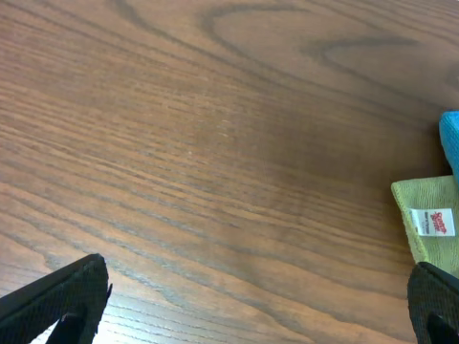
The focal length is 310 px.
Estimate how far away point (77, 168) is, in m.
0.25
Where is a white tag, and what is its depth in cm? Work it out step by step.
Pixel: (434, 223)
Edges: (431, 209), (431, 235)
Span in the image = 235 - 209 = 26 px
Actual span ~ 2.0 cm
Depth = focal length * actual span / span in the image = 310 * 2.0 / 26 = 23.8 cm
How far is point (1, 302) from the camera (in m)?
0.06
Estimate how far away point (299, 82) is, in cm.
28.2
